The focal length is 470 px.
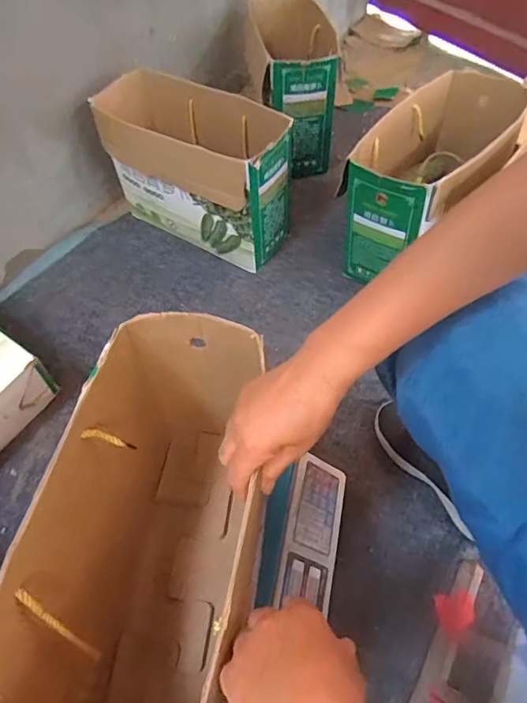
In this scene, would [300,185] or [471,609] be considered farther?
[300,185]

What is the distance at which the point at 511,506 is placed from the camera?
0.388 metres

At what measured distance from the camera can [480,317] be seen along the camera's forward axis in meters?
0.349

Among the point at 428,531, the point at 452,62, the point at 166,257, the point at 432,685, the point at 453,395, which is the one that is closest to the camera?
the point at 453,395

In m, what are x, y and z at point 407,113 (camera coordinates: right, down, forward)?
(0.266, -0.440, 0.872)

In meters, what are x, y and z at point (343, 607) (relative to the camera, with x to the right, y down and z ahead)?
(0.107, 0.340, 0.629)

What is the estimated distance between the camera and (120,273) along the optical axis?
98.0cm

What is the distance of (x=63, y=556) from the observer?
445mm

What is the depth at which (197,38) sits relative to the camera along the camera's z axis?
125.7cm

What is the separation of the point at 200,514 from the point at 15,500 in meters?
0.334

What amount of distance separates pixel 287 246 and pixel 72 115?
0.498 metres

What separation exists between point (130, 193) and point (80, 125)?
158 millimetres

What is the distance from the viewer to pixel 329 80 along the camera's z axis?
987 millimetres

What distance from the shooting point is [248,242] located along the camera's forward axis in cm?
91.5

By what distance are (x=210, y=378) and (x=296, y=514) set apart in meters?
0.226

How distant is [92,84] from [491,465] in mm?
966

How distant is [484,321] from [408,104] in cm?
68.4

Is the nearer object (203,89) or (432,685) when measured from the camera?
(432,685)

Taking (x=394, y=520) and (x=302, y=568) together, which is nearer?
(x=302, y=568)

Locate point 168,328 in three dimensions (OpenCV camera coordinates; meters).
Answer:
(-0.098, -0.024, 0.485)

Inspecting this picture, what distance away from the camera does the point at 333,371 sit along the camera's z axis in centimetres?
34.2

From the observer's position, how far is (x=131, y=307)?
93.1 centimetres

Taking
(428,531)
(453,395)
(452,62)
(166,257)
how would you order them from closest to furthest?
(453,395) → (428,531) → (166,257) → (452,62)
